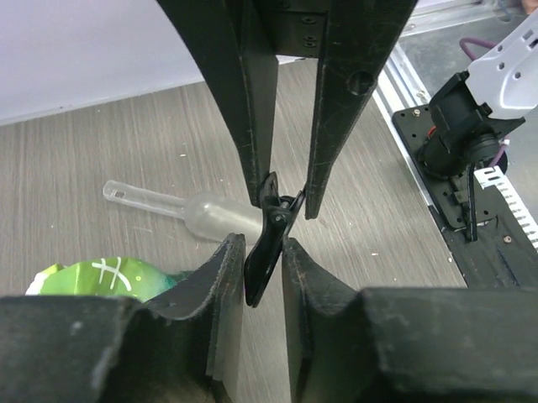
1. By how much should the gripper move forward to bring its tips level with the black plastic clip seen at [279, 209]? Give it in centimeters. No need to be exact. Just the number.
2
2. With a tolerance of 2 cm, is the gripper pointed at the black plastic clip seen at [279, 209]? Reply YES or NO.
YES
